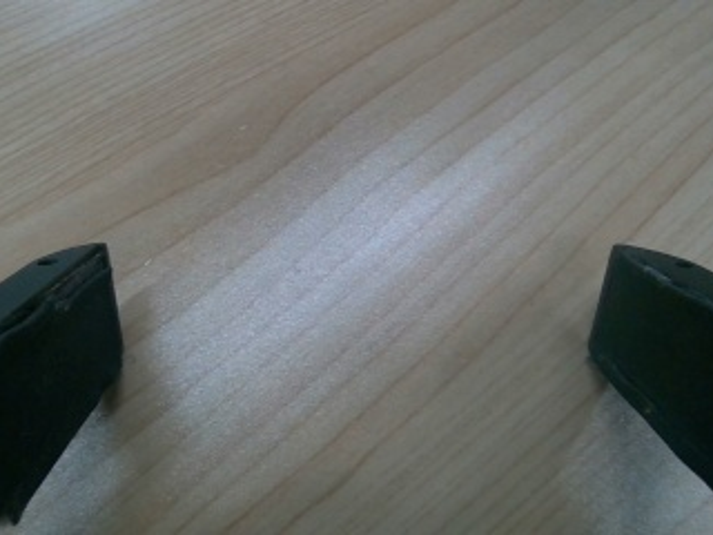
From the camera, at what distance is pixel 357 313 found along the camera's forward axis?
10.0 cm

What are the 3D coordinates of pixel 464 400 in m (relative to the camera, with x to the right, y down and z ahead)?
(0.021, 0.026, 0.095)

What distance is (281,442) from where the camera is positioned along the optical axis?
0.089 metres

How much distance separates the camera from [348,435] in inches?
3.56

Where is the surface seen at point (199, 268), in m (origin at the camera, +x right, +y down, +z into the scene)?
(-0.033, 0.000, 0.101)

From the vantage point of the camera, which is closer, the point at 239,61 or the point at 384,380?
the point at 384,380

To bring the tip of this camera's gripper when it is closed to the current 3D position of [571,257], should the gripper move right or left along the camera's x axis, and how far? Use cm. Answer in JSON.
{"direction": "right", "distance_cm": 4.4}

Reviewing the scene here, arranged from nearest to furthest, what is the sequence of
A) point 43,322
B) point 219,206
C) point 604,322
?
1. point 43,322
2. point 604,322
3. point 219,206

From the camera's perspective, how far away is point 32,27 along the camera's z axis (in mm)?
122

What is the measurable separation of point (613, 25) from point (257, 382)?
0.133 meters

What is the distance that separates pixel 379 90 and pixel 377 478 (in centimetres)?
9.0

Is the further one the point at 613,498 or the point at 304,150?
the point at 304,150

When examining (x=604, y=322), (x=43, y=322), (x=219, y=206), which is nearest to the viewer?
(x=43, y=322)

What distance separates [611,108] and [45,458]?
5.50 inches

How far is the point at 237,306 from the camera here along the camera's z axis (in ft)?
0.323

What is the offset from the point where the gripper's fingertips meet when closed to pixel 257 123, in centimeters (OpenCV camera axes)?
(-2.7, -3.7, 0.4)

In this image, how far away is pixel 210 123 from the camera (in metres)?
0.115

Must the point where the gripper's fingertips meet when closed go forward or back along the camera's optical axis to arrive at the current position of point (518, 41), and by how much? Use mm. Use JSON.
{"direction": "forward", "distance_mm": 20}

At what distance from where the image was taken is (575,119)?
4.83 inches

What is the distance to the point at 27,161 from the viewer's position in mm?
107

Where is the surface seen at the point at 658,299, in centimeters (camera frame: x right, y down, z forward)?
(4.5, 0.5, 7.5)

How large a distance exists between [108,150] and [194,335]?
0.167 feet

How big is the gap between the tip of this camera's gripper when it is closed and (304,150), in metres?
0.033

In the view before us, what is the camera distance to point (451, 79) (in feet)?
0.410

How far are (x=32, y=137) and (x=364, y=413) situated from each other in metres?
0.100

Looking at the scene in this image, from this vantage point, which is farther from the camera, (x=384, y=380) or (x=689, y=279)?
(x=384, y=380)

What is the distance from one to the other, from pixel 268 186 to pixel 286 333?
35 mm
